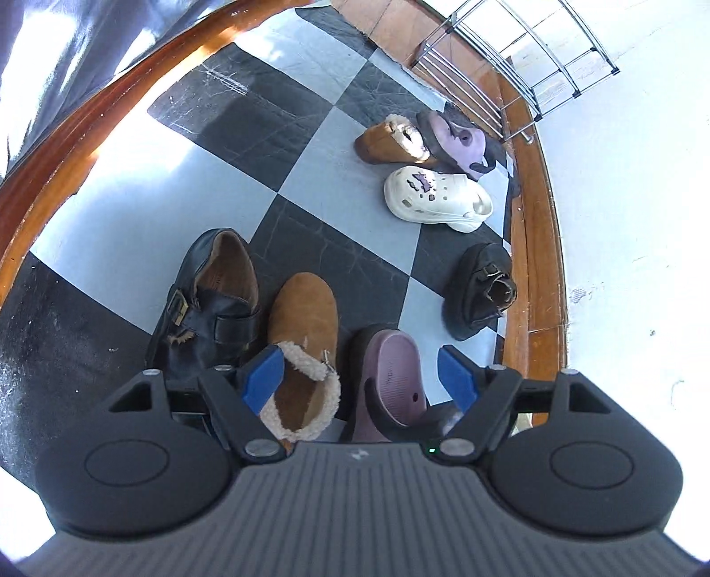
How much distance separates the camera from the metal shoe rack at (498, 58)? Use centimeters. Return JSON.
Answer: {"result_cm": 88.4}
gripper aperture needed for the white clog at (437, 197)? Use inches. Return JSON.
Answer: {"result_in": 3.9}
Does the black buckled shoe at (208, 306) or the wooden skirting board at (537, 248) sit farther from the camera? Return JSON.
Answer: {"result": "wooden skirting board"}
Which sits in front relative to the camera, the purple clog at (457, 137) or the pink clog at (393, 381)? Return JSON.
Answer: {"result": "pink clog"}
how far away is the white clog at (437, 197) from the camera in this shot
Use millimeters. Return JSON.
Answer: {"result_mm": 592}
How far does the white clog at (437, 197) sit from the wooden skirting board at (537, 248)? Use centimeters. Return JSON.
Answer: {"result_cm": 45.5}
